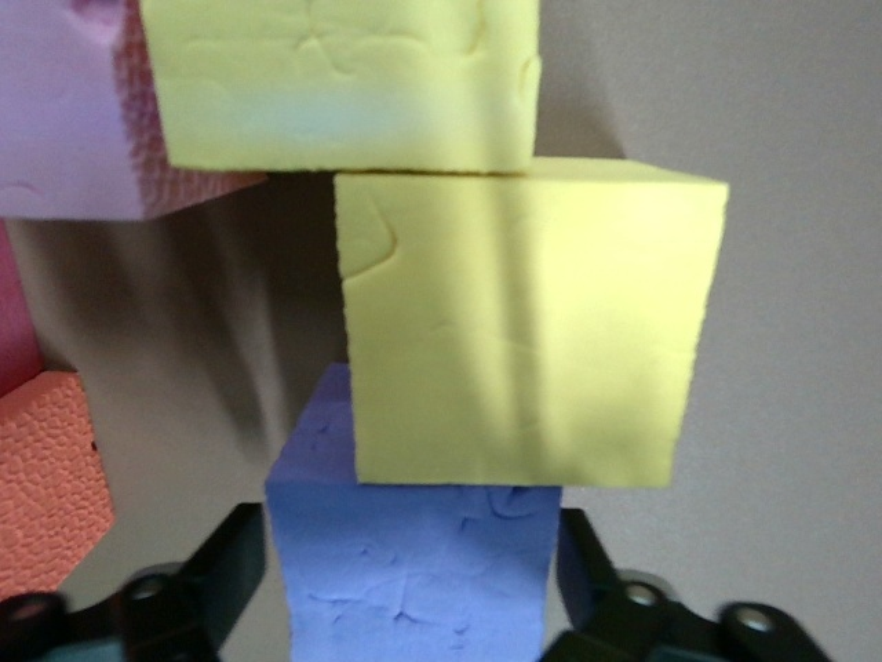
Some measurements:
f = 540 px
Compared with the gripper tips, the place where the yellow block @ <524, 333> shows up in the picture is higher.
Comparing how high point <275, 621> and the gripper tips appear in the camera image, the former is lower.
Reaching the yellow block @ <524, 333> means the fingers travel 24 mm to the right, 69 mm up and 66 mm back.
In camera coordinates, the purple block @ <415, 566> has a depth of 116 mm.
